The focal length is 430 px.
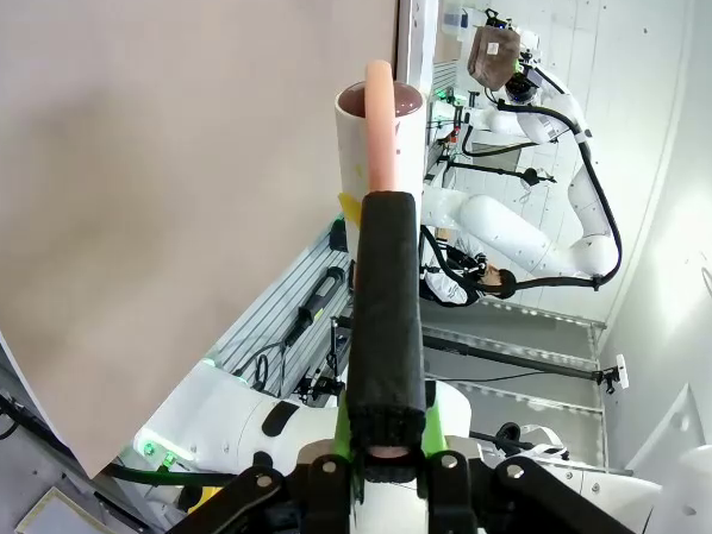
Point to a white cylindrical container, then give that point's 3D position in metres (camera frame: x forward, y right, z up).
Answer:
(354, 139), at (0.182, -0.001, 0.055)

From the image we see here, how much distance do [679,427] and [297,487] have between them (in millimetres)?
3054

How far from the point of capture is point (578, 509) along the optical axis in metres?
0.076

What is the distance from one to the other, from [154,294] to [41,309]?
103 mm

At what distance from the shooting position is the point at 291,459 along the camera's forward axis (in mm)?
458

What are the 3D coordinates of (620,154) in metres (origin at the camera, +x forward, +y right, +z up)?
(3.328, 2.409, 1.039)

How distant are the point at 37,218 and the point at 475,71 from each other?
2.916ft

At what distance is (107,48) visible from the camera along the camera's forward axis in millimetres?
205

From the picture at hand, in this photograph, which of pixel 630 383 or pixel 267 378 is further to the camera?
pixel 630 383

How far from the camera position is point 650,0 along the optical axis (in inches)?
100.86

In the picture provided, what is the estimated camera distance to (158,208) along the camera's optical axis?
0.952ft

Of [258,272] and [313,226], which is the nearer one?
[258,272]

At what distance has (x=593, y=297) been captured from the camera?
4.048m

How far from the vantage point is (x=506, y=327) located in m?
4.147

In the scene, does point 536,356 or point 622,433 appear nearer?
point 622,433

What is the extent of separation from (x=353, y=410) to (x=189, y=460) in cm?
46.1

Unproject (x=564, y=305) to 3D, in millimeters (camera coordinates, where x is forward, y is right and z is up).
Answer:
(4199, 2213, -396)

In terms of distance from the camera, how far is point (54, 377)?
217mm
